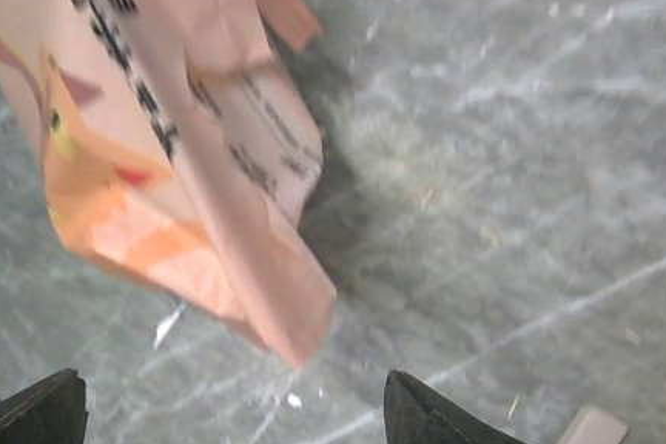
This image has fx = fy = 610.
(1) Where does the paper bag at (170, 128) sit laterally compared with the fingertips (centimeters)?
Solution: Estimate: 2.3cm left.
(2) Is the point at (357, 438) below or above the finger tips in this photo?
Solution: The point at (357, 438) appears below the finger tips in the photo.
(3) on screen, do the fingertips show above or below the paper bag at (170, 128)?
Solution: The fingertips appear below the paper bag at (170, 128) in the picture.
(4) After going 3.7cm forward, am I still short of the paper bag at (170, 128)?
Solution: Yes
